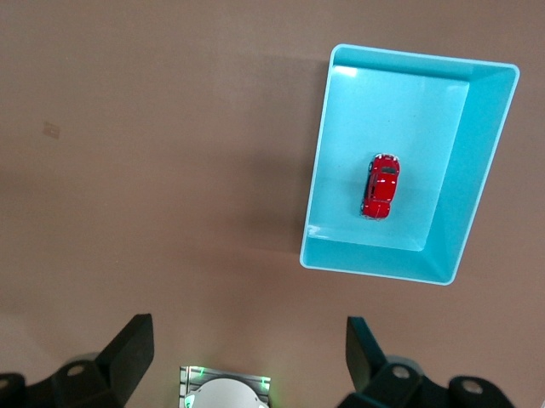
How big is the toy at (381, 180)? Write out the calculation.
Physical size ≈ 11.0 cm
Endpoints: (374, 219), (387, 154)
Size in the image = √((387 - 374)² + (219 - 154)²) = 66 px
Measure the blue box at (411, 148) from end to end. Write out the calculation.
Physical size ≈ 32.5 cm
Endpoints: (392, 277), (426, 55)
Size in the image = √((426 - 392)² + (277 - 55)²) = 225 px
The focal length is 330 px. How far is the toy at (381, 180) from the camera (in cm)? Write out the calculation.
Distance = focal length × physical size / size in the image = 330 × 11.0 / 66 = 55.0 cm
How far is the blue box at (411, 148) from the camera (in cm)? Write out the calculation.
Distance = focal length × physical size / size in the image = 330 × 32.5 / 225 = 47.7 cm
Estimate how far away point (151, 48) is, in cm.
52.5
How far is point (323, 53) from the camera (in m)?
0.51
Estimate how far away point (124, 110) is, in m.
0.56
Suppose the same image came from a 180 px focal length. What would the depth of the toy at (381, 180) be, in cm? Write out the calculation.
Distance = focal length × physical size / size in the image = 180 × 11.0 / 66 = 30.0 cm
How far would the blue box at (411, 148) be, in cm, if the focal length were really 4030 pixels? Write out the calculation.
Distance = focal length × physical size / size in the image = 4030 × 32.5 / 225 = 582.1 cm
